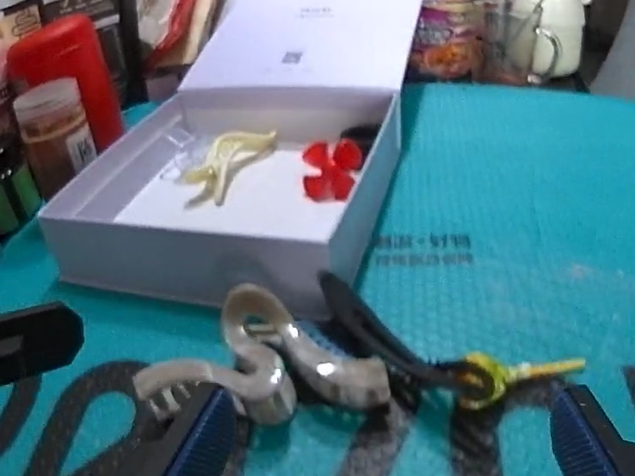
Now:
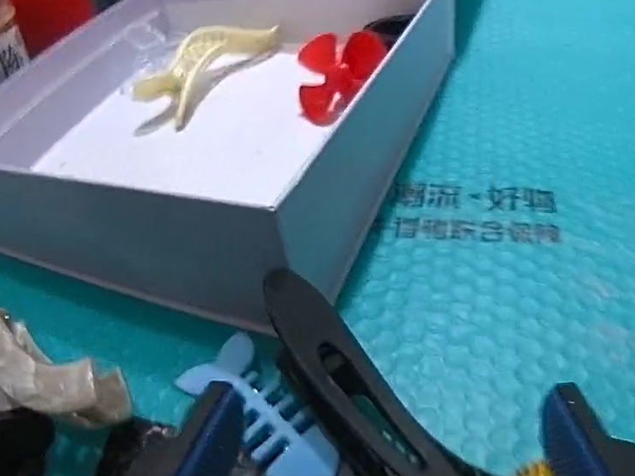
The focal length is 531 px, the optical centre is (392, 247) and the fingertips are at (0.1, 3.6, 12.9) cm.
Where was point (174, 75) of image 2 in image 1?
[212, 167]
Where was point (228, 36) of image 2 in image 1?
[244, 139]
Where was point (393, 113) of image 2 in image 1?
[372, 194]
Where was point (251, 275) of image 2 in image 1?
[300, 285]
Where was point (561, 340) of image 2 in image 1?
[475, 310]
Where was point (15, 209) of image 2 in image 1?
[108, 252]
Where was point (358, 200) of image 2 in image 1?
[354, 248]
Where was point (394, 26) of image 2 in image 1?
[363, 133]
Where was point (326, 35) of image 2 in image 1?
[320, 142]
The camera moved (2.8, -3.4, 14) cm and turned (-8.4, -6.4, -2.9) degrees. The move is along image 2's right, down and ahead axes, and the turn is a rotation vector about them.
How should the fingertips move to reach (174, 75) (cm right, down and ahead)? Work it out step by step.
Same point in image 1: (212, 167)
Lens distortion: too large to triangulate
Estimated depth ≈ 27.8 cm
Right of the camera ≈ -12.7 cm
Down from the camera ≈ -10.0 cm
From the fingertips = (right, down, depth) - fingertips = (-12.7, -10.0, 27.8) - (0.1, 3.6, 12.9) = (-12.8, -13.6, 14.9) cm
Is that point where the fingertips would close? no
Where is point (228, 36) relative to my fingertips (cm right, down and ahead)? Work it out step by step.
Same point in image 1: (244, 139)
Lens distortion: too large to triangulate
Estimated depth ≈ 30.5 cm
Right of the camera ≈ -10.4 cm
Down from the camera ≈ -13.3 cm
From the fingertips = (right, down, depth) - fingertips = (-10.4, -13.3, 30.5) - (0.1, 3.6, 12.9) = (-10.5, -16.9, 17.6) cm
Is that point where the fingertips would close? no
